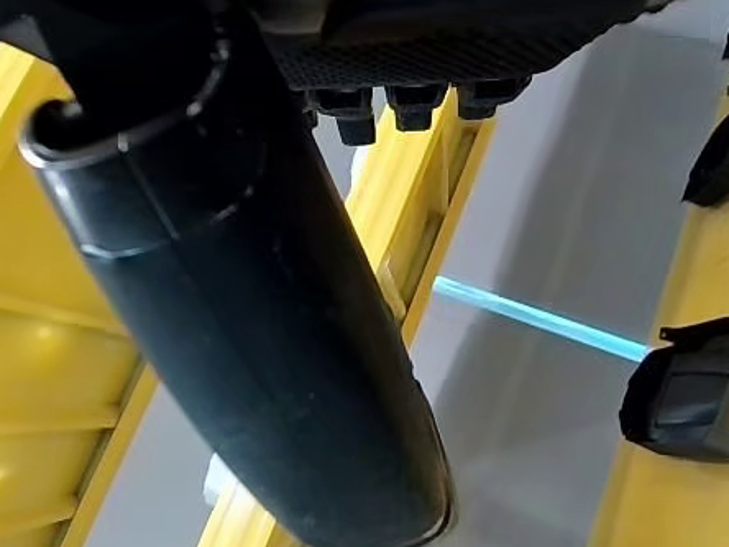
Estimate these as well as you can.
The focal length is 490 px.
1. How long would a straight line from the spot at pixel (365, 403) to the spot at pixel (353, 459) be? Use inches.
0.4 inches
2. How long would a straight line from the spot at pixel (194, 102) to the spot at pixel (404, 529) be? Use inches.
3.0 inches
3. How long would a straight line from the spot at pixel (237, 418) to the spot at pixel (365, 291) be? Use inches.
0.9 inches
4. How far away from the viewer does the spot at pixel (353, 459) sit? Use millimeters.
74 millimeters
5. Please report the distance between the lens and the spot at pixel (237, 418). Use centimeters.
6.5 centimeters
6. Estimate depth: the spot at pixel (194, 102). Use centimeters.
4.9 centimeters
